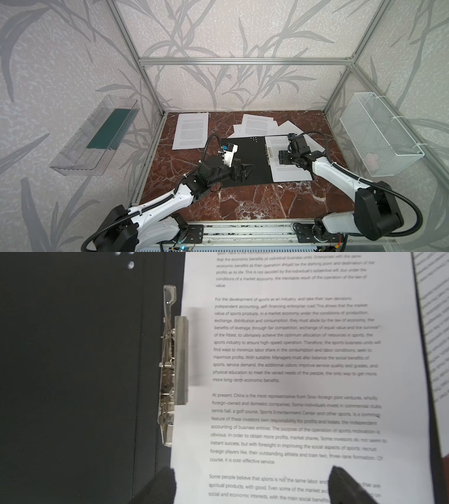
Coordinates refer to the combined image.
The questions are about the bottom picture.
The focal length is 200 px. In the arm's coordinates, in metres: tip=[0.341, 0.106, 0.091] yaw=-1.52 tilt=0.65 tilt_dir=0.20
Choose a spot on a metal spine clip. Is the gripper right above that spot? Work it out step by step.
Metal spine clip: pixel (175, 363)
Spot straight below the gripper: (257, 441)
Gap right in the image: about -0.072 m
Gap up in the image: about 0.063 m
Image right, in the arm's axes = (cos(yaw), sin(yaw)) = (cos(-1.52), sin(-1.52)) = (0.051, -0.999)
Image up, in the arm's axes = (-sin(yaw), cos(yaw)) = (0.999, 0.051)
Move = gap right * image right + gap up * image up = -0.072 * (0.051, -0.999) + 0.063 * (0.999, 0.051) = (0.059, 0.075) m
Target = tip + move = (0.341, 0.106) + (0.059, 0.075) = (0.400, 0.181) m
Distance to move = sqrt(0.059^2 + 0.075^2) = 0.095 m
Lined up (within 0.02 m)? 0.095 >= 0.02, so no
